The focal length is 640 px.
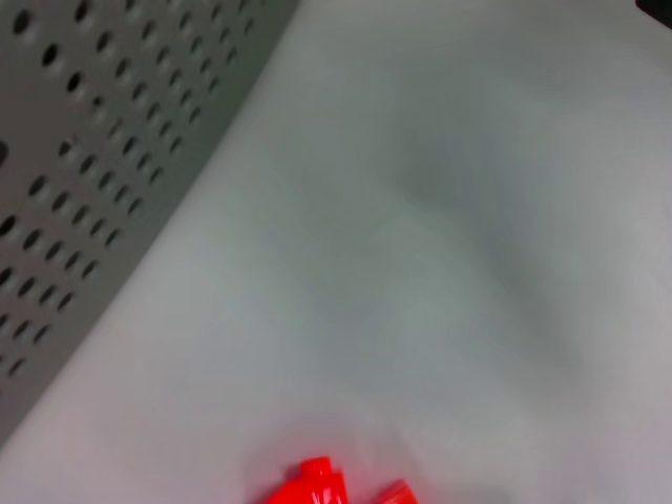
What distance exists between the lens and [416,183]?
8.48 inches

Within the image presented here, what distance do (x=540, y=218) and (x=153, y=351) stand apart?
0.13m

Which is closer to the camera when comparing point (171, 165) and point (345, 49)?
point (171, 165)

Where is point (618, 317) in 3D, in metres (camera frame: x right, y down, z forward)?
(0.092, 0.019, 0.205)

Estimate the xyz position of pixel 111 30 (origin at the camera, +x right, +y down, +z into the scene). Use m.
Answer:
(-0.043, -0.045, 0.128)

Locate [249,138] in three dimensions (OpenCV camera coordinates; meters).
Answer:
(-0.027, -0.041, 0.219)

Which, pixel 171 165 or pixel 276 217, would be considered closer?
pixel 171 165

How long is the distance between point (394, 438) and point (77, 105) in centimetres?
13.1

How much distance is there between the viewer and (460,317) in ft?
0.67

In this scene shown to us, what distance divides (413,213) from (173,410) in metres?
0.10

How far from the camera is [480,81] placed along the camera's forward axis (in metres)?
0.22

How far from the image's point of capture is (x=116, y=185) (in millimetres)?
159

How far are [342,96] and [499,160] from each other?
5.8 cm

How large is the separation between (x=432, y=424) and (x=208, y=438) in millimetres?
69

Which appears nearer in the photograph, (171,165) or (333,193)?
(171,165)

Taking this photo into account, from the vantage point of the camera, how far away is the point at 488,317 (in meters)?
0.20

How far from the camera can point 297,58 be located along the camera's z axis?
0.23 m

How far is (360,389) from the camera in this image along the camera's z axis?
201 millimetres

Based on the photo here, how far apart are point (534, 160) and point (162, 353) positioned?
0.454ft

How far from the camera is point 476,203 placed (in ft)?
0.70

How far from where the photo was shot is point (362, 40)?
227 millimetres
